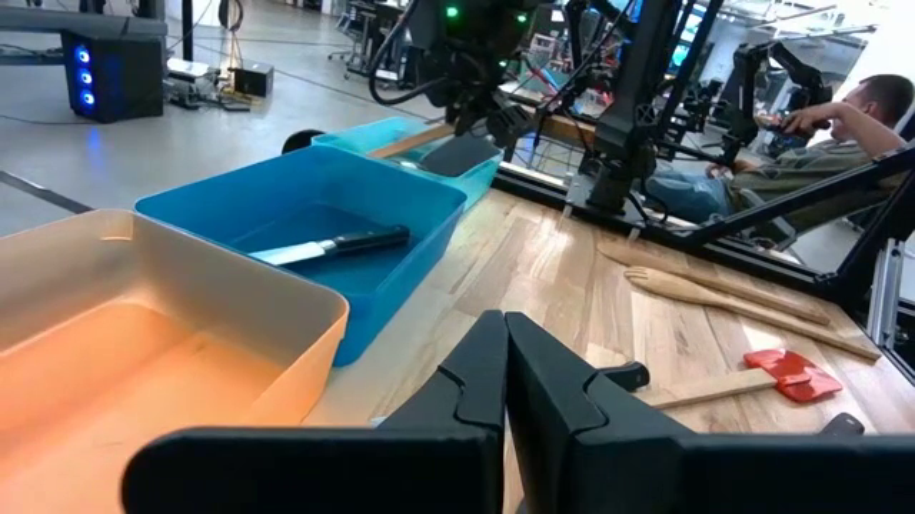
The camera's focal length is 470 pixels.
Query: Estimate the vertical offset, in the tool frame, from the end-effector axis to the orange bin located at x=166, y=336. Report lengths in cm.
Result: down by 9.6 cm
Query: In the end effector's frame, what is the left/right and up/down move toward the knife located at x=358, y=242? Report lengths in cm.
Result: left by 11.4 cm; down by 8.4 cm
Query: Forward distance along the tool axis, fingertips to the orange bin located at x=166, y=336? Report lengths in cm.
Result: 17.4 cm
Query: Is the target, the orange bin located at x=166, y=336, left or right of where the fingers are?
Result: left
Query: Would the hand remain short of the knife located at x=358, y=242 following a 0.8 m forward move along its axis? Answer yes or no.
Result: no
